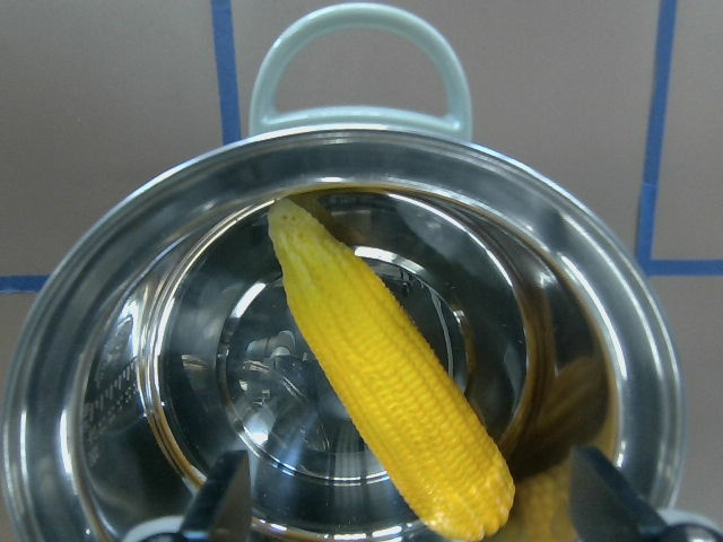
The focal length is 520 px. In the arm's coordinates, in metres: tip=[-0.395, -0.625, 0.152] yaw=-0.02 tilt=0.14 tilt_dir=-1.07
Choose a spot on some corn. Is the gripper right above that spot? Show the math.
Corn: pixel (412, 417)
Going straight down, the gripper lands at: (383, 377)
Gap right in the picture ≈ 0.012 m
Gap up in the picture ≈ -0.019 m
Picture right, in the arm's axes = (cos(yaw), sin(yaw)) = (cos(-0.02), sin(-0.02)) = (1.000, -0.020)
Picture up, in the arm's axes = (-sin(yaw), cos(yaw)) = (0.020, 1.000)
Move = gap right × picture right + gap up × picture up = 0.012 × (1.000, -0.020) + (-0.019) × (0.020, 1.000) = (0.012, -0.019) m
New position = tip + move = (-0.395, -0.625) + (0.012, -0.019) = (-0.383, -0.644) m
Distance to move = √(0.012² + (-0.019)²) = 0.022 m
Lined up (within 0.02 m)? 0.022 ≥ 0.02, so no
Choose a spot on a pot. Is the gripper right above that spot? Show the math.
Pot: pixel (164, 358)
Going straight down, the gripper lands at: (383, 377)
Gap right in the picture ≈ -0.103 m
Gap up in the picture ≈ -0.005 m (measured in the arm's xy plane; from this camera angle, the point appears above the landing spot)
Picture right, in the arm's axes = (cos(yaw), sin(yaw)) = (cos(-0.02), sin(-0.02)) = (1.000, -0.020)
Picture up, in the arm's axes = (-sin(yaw), cos(yaw)) = (0.020, 1.000)
Move = gap right × picture right + gap up × picture up = -0.103 × (1.000, -0.020) + (-0.005) × (0.020, 1.000) = (-0.103, -0.003) m
New position = tip + move = (-0.395, -0.625) + (-0.103, -0.003) = (-0.498, -0.628) m
Distance to move = √((-0.103)² + (-0.003)²) = 0.103 m
Lined up (within 0.02 m)? 0.103 ≥ 0.02, so no
